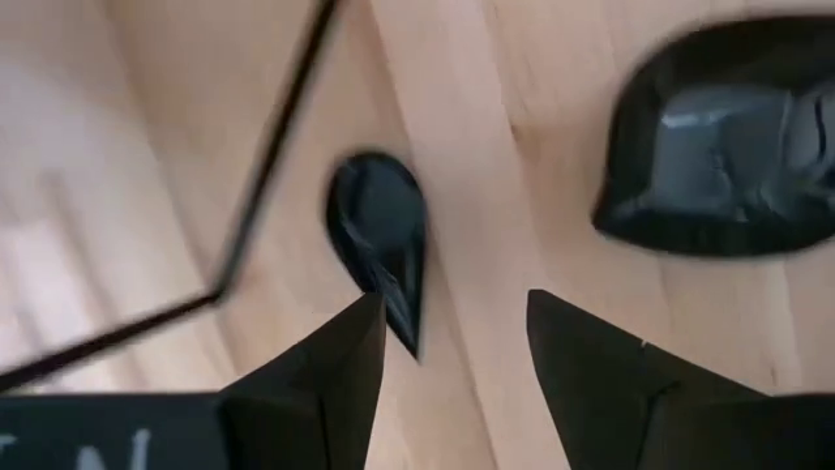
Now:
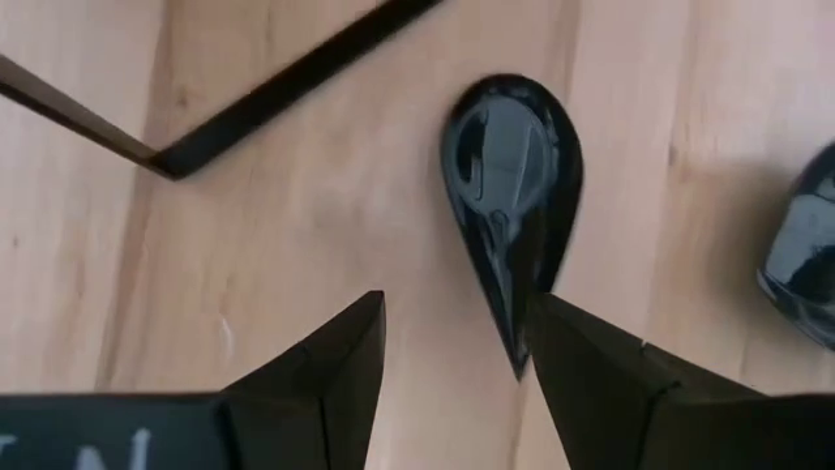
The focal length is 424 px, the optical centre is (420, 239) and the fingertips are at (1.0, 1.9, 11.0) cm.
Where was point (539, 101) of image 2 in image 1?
[377, 161]
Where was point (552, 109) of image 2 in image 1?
[390, 163]
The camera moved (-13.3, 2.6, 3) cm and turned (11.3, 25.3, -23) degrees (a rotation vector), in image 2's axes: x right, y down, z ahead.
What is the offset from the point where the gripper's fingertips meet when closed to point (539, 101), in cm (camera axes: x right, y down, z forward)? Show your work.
Match in image 1: (377, 161)
Lens distortion: small
Corrected for the turn = (377, 161) rotated by (-11.3, -25.3, 23) degrees = (196, 187)
Disparity in x = 196 - 539 = -343 px
Pixels from centre = 196 - 420 = -224 px
Depth = (focal length * move right - pixels from centre * move ahead) / disparity = (424 * (-13.3) - (-224) * 3) / (-343) = (-5639.2 - (-672)) / (-343) = -4967.2 / (-343) = 14.5 cm
Right of the camera = (x - centre x) * depth / focal length = (539 - 420) * 14.5 / 424 = 4.1 cm
Down from the camera = (y - centre y) * depth / focal length = (101 - 239) * 14.5 / 424 = -4.7 cm
From the fingertips = (right, down, depth) - fingertips = (4.1, -4.7, 14.5) - (1.0, 1.9, 11.0) = (3.1, -6.6, 3.5) cm
If I closed now, would that point be between the fingertips? no
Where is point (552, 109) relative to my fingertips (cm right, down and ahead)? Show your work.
Match in image 1: (390, 163)
Lens distortion: small
Corrected for the turn = (390, 163) rotated by (-11.3, -25.3, 23) degrees = (210, 196)
Disparity in x = 210 - 552 = -342 px
Pixels from centre = 210 - 420 = -210 px
Depth = (focal length * move right - pixels from centre * move ahead) / disparity = (424 * (-13.3) - (-210) * 3) / (-342) = (-5639.2 - (-630)) / (-342) = -5009.2 / (-342) = 14.6 cm
Right of the camera = (x - centre x) * depth / focal length = (552 - 420) * 14.6 / 424 = 4.5 cm
Down from the camera = (y - centre y) * depth / focal length = (109 - 239) * 14.6 / 424 = -4.5 cm
From the fingertips = (right, down, depth) - fingertips = (4.5, -4.5, 14.6) - (1.0, 1.9, 11.0) = (3.5, -6.4, 3.6) cm
If I closed now, would that point be between the fingertips? no
